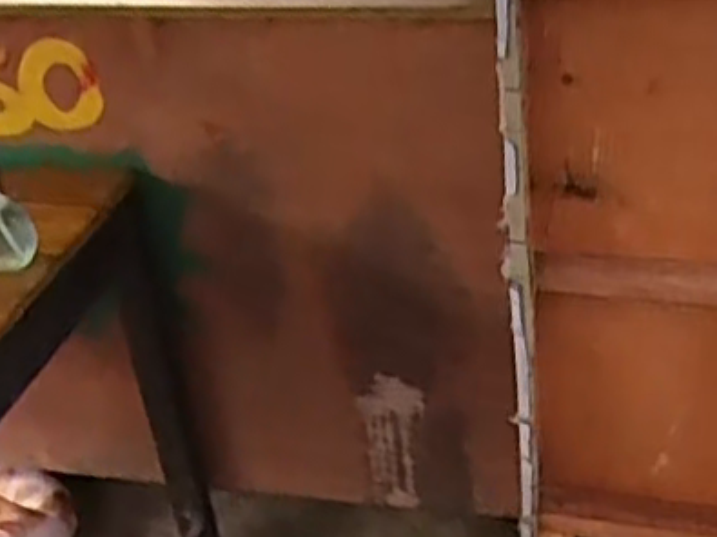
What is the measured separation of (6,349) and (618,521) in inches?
31.26

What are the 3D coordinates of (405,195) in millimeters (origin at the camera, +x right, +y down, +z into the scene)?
(63, -99, 1517)

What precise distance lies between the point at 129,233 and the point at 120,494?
2.544 ft

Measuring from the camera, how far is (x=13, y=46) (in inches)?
55.24

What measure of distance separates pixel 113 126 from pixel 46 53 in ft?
0.468

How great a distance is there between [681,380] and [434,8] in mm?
504

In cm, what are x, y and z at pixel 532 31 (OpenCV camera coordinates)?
(16.0, -21.7, 103.4)

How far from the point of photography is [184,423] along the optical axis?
5.995ft

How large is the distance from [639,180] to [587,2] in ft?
0.821

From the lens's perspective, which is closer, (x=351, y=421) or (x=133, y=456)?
(x=351, y=421)

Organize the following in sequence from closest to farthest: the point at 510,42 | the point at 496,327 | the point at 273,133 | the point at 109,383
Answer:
the point at 510,42
the point at 273,133
the point at 496,327
the point at 109,383

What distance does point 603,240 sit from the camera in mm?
1231

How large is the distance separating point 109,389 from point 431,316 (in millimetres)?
568

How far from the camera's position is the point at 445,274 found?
4.918 feet

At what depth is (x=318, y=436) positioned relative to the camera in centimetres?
175.1

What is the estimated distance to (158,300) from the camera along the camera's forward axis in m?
1.617

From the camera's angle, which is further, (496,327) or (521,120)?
(496,327)

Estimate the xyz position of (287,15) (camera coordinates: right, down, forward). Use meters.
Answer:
(-0.073, -0.261, 1.165)

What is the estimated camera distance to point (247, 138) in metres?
1.447

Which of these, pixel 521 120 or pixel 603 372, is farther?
pixel 603 372

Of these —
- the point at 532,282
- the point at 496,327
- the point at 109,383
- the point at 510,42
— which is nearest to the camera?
the point at 510,42

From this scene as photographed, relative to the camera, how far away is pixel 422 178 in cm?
148.7

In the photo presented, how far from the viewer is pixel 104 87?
4.608ft
